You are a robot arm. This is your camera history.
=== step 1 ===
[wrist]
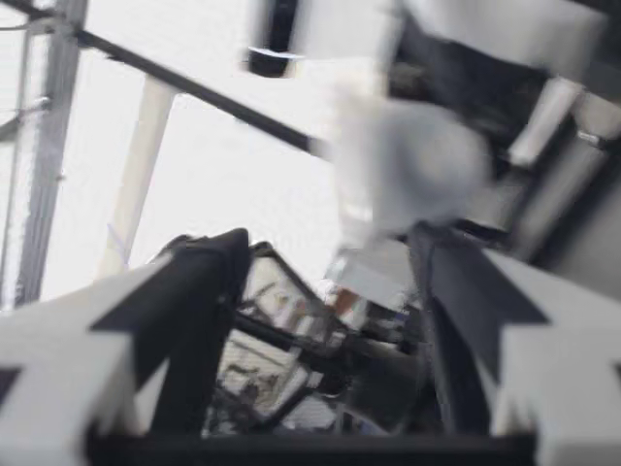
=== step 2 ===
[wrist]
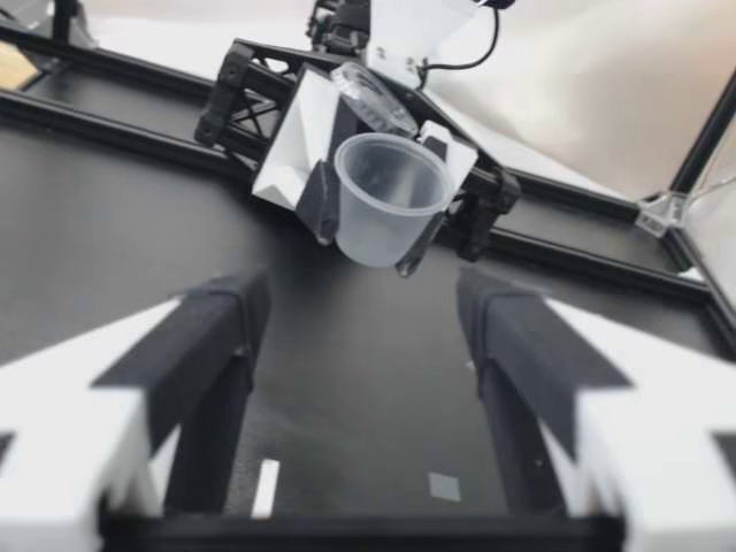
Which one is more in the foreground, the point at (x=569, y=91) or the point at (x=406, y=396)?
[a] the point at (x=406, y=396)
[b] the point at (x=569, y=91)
a
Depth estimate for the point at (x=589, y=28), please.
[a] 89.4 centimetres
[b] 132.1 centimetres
a
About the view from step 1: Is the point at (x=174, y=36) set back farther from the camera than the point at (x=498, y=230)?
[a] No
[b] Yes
b
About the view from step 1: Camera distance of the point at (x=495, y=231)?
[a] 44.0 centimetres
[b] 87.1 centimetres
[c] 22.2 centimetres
b
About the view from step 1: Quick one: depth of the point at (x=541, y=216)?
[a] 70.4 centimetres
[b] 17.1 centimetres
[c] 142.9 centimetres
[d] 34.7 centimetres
a
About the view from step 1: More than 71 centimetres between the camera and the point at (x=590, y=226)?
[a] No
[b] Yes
a
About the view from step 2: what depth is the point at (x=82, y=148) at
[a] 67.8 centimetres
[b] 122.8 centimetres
a
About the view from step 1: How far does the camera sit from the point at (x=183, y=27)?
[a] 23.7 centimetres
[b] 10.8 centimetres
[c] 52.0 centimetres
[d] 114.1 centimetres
d
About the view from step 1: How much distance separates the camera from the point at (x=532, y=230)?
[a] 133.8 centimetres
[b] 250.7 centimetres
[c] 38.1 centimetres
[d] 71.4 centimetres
d
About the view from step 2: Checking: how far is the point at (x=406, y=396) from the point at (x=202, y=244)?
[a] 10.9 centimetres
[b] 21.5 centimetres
b
